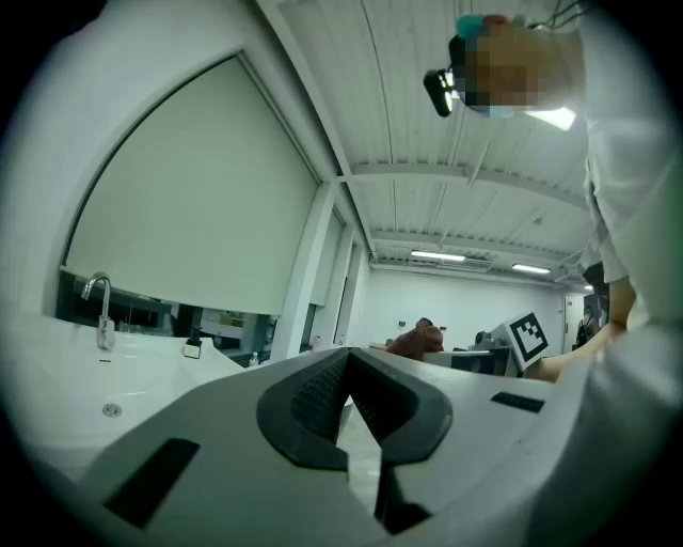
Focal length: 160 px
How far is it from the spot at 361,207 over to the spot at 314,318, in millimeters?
Roughly 1889mm in a straight line.
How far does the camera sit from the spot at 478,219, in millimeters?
The camera is 2168mm from the spot at 478,219.
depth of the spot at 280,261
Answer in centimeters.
140.1cm from the camera.
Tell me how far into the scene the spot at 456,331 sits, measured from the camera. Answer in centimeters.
That's 363.2cm.
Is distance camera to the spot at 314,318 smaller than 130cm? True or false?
false
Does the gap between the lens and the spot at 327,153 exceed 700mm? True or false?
true
